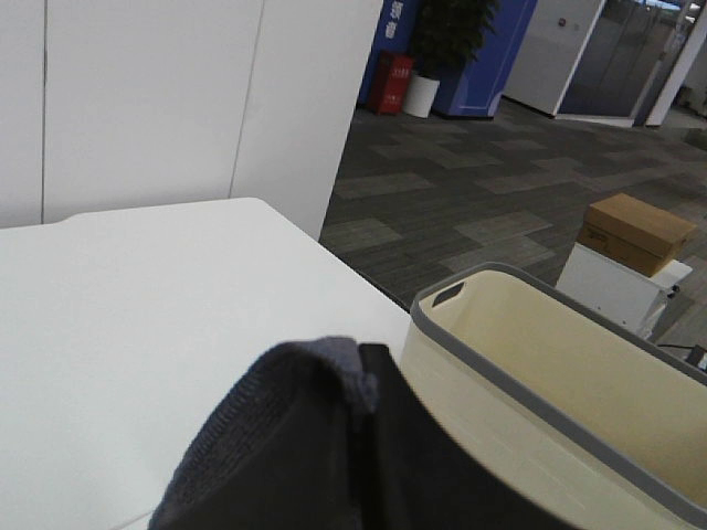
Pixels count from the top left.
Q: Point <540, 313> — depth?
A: 0.756 metres.
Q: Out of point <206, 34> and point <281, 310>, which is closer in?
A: Point <281, 310>.
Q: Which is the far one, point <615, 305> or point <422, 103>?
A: Point <422, 103>.
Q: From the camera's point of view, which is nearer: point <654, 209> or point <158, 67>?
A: Point <158, 67>.
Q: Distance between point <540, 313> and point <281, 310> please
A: 0.402 metres.
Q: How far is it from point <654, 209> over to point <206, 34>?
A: 1.851 metres.
